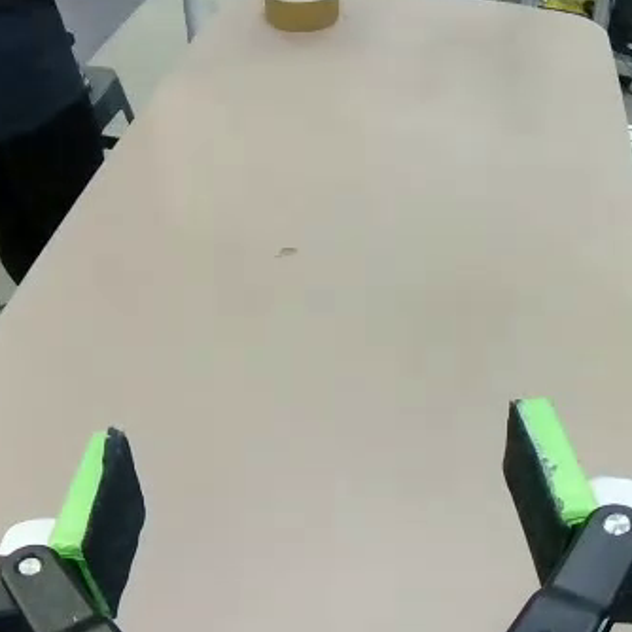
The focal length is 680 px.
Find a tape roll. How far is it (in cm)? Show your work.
Position in the image: (301, 2)
Edges: (265, 3), (339, 3)
Size in the image = 339 - 265 = 74 px
Real size: about 10.7 cm
Depth = focal length * real size / size in the image = 680 * 10.7 / 74 = 98.3 cm
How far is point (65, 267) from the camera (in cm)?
65.3
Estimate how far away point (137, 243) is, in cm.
67.2
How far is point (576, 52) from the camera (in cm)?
89.2
